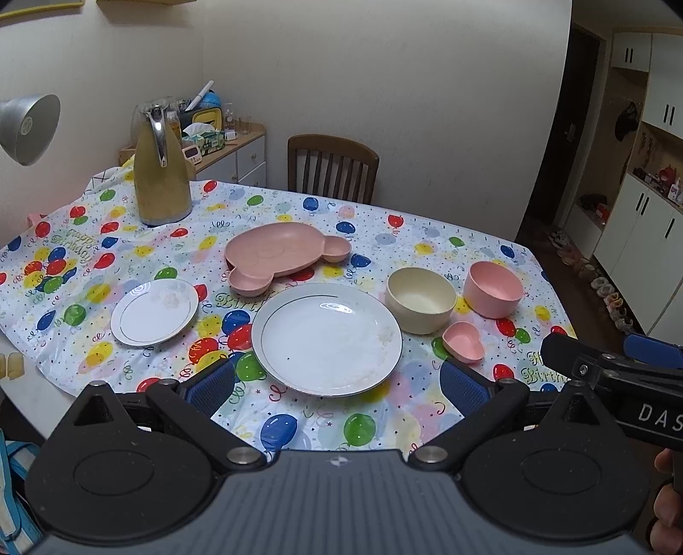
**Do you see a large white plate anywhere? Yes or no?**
Yes.

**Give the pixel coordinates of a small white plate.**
(154, 311)

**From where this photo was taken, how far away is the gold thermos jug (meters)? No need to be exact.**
0.59

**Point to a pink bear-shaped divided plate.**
(281, 256)

